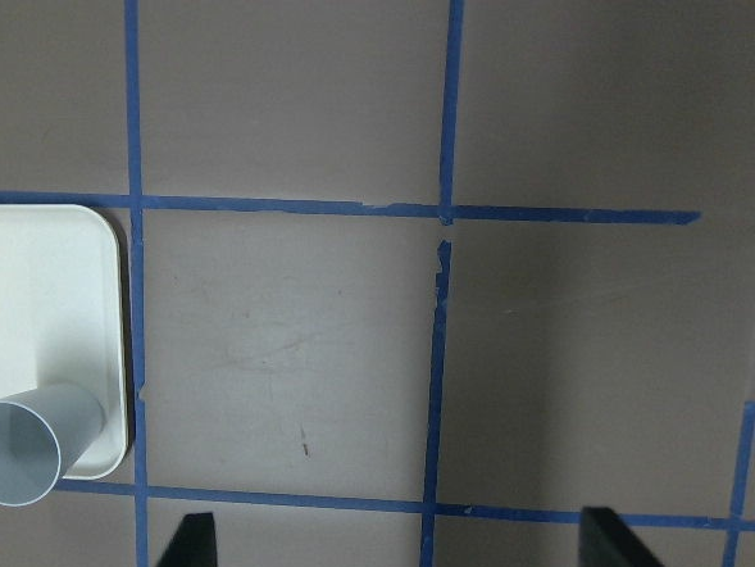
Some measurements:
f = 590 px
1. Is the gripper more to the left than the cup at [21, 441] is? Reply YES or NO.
NO
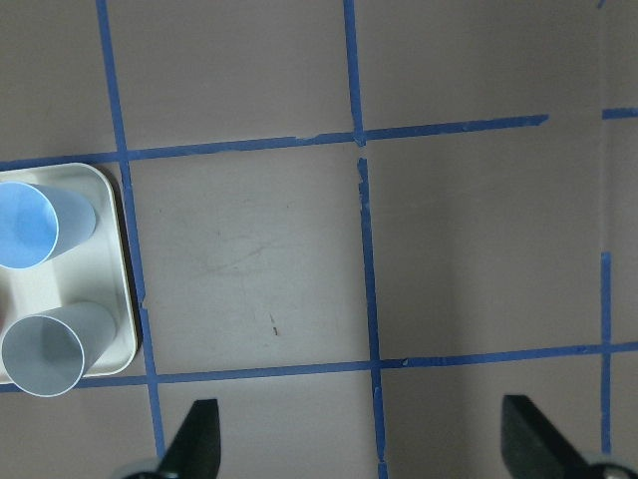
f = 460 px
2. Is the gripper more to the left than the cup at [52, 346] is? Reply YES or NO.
NO
